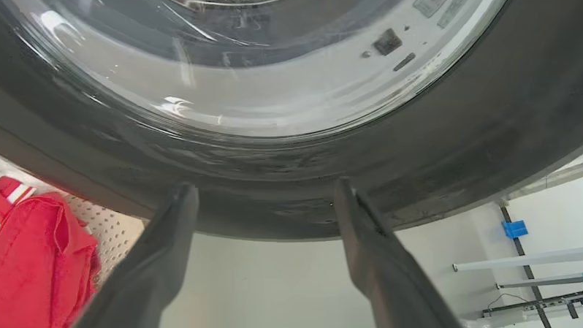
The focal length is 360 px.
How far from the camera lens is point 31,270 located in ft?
1.128

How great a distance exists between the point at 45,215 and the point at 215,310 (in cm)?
32.0

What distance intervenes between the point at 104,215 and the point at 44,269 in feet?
0.292

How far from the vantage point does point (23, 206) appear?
0.349m

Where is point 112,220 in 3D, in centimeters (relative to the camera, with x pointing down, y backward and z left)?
(6.9, -42.7, 21.7)

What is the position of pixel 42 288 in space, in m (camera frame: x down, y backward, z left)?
(0.123, -0.347, 0.245)

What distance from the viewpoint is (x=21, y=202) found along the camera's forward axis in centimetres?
34.6

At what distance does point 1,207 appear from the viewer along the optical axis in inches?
13.29

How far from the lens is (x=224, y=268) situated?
63.2 centimetres

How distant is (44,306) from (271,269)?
428mm

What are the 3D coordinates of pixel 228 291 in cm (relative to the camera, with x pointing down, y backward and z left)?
(21.6, -62.1, 10.8)

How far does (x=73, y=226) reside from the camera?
14.62 inches

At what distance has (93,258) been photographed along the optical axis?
430mm

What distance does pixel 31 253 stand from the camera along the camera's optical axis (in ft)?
1.136

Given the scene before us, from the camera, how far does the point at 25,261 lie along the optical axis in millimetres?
341
